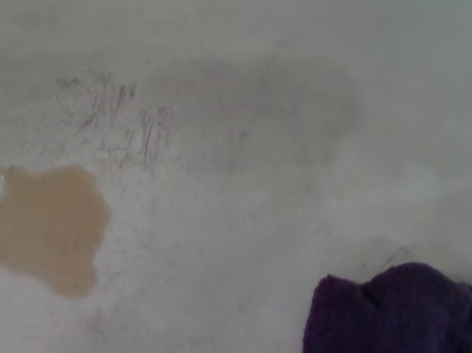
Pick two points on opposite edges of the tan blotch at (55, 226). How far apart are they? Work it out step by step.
Actual span ≈ 6.3 cm
Endpoints: (55, 168), (55, 292)
Span in the image = 292 − 168 = 124 px
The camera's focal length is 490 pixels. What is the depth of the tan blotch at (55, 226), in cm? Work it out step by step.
Distance = focal length × actual span ÷ span in the image = 490 × 6.3 ÷ 124 = 24.9 cm
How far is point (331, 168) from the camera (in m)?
0.246
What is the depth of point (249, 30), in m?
0.285
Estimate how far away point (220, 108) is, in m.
0.263
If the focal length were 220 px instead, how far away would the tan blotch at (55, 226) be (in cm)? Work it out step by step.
Distance = focal length × actual span ÷ span in the image = 220 × 6.3 ÷ 124 = 11.2 cm
